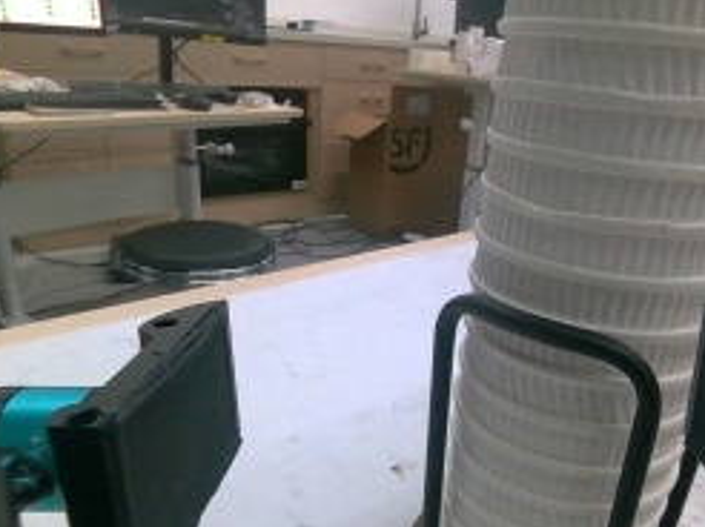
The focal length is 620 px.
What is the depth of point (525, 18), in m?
0.151
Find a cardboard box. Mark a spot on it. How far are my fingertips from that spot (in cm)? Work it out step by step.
Where the fingertips would meet: pixel (464, 366), depth: about 11.2 cm
Cardboard box: pixel (408, 144), depth: about 266.7 cm
Ahead = object depth - fingertip depth = 266.7 - 11.2 = 255.5 cm
Right of the fingertips: about 0.5 cm
Down from the fingertips: about -80.0 cm
Total distance = sqrt(ahead^2 + right^2 + down^2) = sqrt(255.5^2 + 0.5^2 + (-80.0)^2) = 267.7 cm
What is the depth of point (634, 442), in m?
0.160
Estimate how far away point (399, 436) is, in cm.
33.1
